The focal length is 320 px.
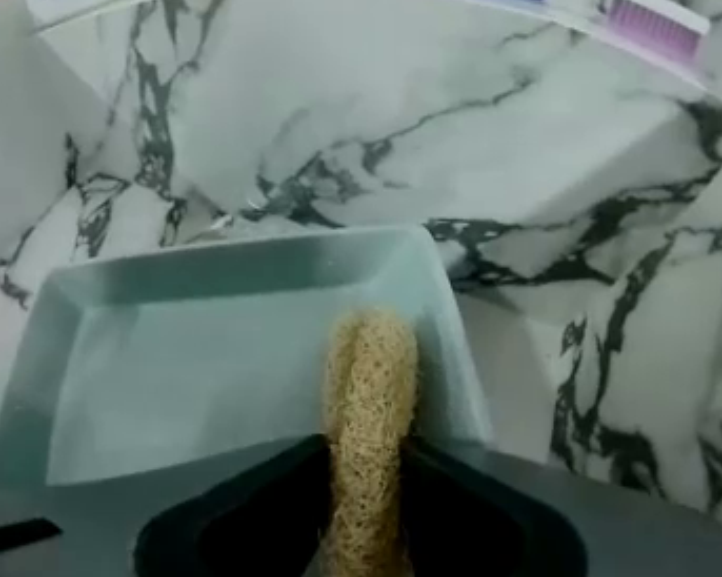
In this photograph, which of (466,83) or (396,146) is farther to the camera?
(396,146)

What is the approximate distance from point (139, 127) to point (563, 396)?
27.5cm

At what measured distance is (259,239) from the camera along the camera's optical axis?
0.444ft

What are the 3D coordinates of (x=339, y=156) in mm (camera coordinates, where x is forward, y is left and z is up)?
(127, 9, 55)

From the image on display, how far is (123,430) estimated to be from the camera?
119 mm

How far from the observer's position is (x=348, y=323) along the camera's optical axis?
116 millimetres

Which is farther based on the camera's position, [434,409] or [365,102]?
[434,409]

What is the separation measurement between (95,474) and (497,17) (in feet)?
0.78

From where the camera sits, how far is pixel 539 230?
11.5 cm

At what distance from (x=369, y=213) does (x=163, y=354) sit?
122 mm

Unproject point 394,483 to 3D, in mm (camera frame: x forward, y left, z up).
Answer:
(93, -11, -63)

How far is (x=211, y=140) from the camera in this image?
5.78 inches

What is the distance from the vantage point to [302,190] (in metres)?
0.15

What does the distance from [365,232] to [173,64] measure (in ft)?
0.39

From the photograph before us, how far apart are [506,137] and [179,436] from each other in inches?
6.75

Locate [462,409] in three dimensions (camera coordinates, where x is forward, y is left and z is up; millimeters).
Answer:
(107, -36, -44)

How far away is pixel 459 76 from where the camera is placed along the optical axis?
83 mm

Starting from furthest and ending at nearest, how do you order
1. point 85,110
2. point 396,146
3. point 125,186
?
point 125,186 → point 85,110 → point 396,146

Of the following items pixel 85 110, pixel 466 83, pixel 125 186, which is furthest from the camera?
pixel 125 186

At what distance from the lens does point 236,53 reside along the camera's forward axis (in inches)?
3.99

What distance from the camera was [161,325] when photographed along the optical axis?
0.15 m

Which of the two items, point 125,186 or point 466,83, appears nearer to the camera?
point 466,83

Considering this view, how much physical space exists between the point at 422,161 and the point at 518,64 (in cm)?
4.8
